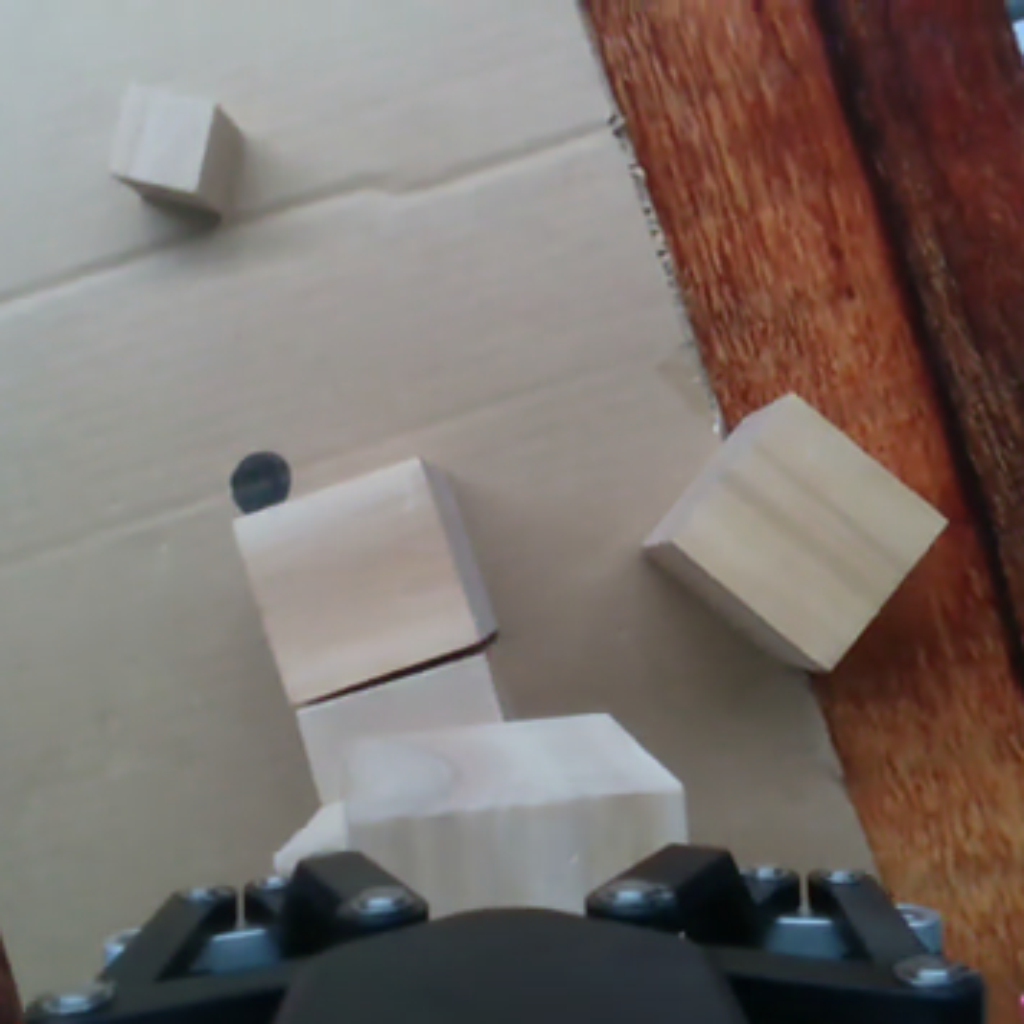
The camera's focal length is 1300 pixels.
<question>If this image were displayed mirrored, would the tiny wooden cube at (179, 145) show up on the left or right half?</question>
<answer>right</answer>
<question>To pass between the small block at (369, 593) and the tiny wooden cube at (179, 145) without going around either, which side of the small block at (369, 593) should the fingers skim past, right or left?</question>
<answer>left</answer>
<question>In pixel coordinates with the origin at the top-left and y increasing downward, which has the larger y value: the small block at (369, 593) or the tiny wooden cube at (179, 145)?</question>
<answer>the small block</answer>
